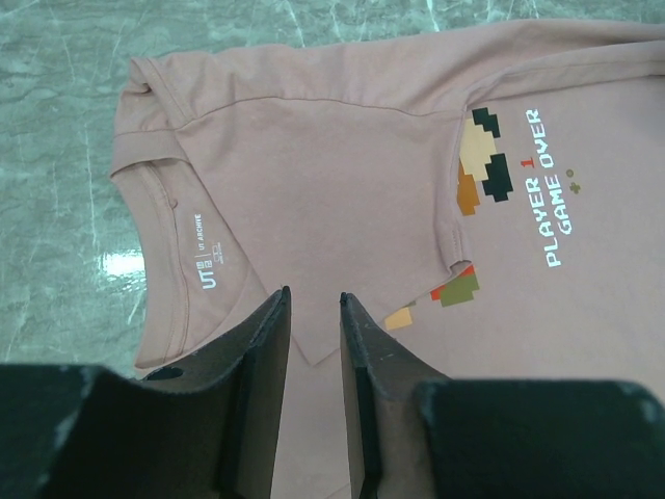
Test item: indicate whether the t-shirt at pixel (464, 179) is located left or right of the gripper. -> Hmm, right.
Tell me the distance from the viewpoint to the t-shirt. I need it in centimeters. Round it. -> I'd say 34 cm.
